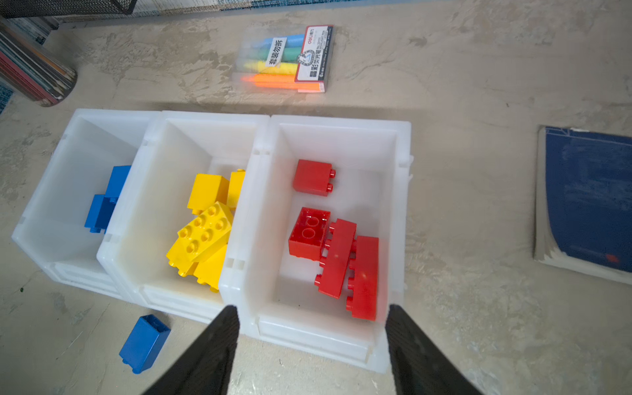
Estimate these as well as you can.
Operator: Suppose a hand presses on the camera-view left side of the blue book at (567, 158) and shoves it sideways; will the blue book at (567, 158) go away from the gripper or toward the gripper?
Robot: Away from the gripper.
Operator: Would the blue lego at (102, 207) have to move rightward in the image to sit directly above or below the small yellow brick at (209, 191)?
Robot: Yes.
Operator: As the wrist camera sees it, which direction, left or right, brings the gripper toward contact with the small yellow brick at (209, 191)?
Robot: Left.
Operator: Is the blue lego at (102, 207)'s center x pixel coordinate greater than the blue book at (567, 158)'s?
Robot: No.
